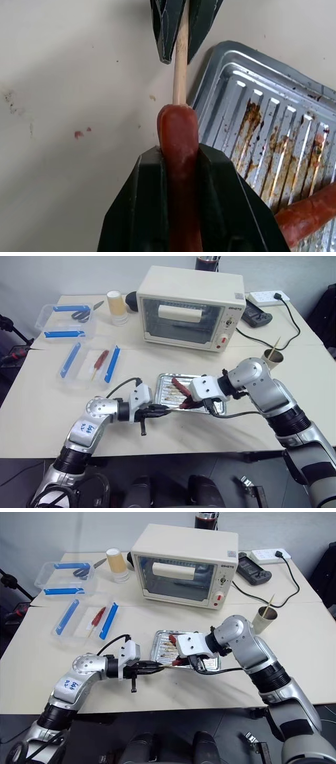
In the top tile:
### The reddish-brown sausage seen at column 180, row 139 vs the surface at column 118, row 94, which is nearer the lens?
Of the reddish-brown sausage seen at column 180, row 139 and the surface at column 118, row 94, nearest the camera position is the reddish-brown sausage seen at column 180, row 139.

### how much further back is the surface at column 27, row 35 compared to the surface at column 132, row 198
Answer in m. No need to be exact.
The depth gap between the surface at column 132, row 198 and the farther surface at column 27, row 35 is 0.08 m.

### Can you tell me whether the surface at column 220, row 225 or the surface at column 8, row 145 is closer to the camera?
Of the surface at column 220, row 225 and the surface at column 8, row 145, nearest the camera position is the surface at column 220, row 225.

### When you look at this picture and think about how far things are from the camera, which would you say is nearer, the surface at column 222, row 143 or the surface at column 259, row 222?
The nearer to the camera, of the surface at column 222, row 143 and the surface at column 259, row 222, is the surface at column 259, row 222.

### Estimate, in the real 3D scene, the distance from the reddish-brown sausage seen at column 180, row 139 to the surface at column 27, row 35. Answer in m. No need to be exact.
Going straight from the reddish-brown sausage seen at column 180, row 139 to the surface at column 27, row 35 covers 0.12 m.

